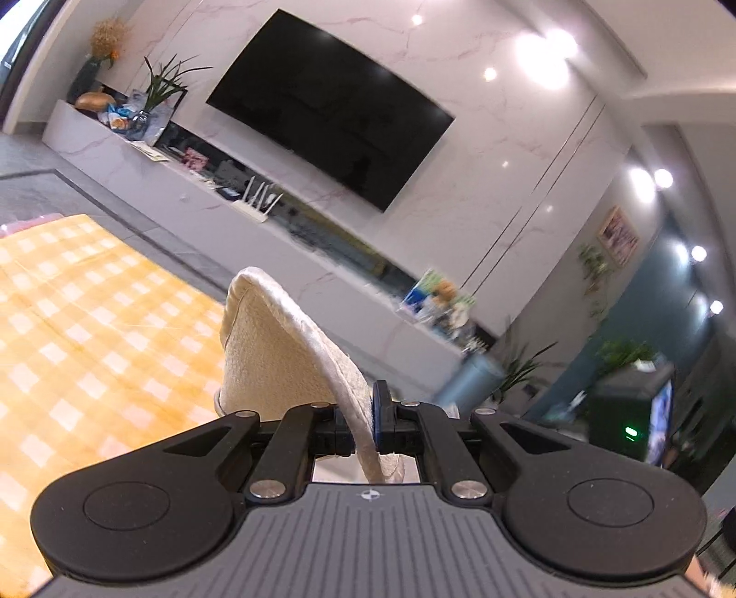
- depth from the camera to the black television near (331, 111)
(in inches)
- 58.7 in
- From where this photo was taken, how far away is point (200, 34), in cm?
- 128.2 cm
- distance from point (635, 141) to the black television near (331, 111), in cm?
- 208.3 cm
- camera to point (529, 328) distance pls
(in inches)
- 83.8 in
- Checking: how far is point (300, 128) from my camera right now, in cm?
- 151.2 cm
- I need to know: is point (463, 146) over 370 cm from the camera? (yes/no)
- No
